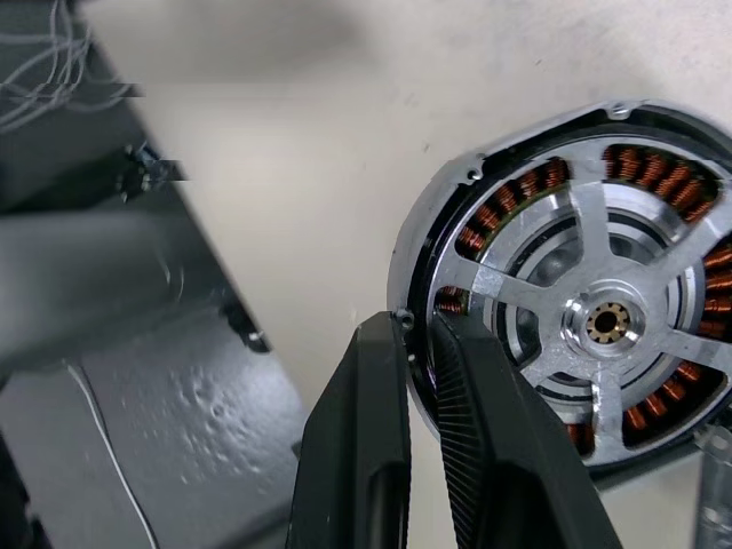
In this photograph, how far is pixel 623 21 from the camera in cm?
14.1

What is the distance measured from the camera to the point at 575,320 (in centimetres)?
9.0

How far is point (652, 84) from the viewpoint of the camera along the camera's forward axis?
0.14 meters

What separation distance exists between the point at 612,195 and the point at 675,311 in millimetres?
28

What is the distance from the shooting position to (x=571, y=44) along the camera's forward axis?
14.2 centimetres

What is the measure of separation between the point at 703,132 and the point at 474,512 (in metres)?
0.09

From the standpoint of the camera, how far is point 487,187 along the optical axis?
92mm

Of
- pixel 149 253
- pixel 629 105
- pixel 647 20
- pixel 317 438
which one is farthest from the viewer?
pixel 149 253

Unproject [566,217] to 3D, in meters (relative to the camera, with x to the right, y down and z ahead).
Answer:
(0.042, -0.012, 0.092)

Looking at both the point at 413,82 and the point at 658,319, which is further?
the point at 413,82

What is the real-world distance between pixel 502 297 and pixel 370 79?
91 mm

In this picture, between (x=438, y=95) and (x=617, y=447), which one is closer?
(x=617, y=447)

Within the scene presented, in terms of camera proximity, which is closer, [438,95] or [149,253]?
[438,95]

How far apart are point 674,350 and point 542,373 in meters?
0.03

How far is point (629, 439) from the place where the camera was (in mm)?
97

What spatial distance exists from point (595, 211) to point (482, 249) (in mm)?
23

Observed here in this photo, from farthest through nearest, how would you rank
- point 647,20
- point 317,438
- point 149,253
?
point 149,253
point 647,20
point 317,438

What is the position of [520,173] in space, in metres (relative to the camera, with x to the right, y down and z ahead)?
(0.032, -0.020, 0.090)

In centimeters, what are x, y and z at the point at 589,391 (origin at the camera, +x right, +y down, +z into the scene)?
(4.8, 2.4, 9.5)

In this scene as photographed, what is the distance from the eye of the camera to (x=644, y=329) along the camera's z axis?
0.09 meters

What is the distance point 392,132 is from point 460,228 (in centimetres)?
6.5

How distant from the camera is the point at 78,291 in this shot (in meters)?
0.28

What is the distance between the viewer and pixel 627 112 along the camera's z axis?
0.291 ft
